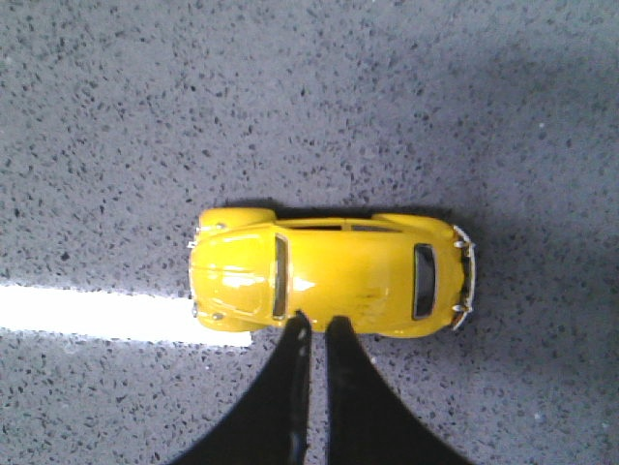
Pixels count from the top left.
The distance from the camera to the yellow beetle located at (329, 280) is 16.1 centimeters.
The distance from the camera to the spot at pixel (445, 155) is 19.7 centimeters.
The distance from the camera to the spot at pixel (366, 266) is 16.0 centimeters.
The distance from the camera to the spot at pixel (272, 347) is 19.9 centimeters.
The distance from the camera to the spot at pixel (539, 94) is 19.7 centimeters.
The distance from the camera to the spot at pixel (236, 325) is 17.9 centimeters.
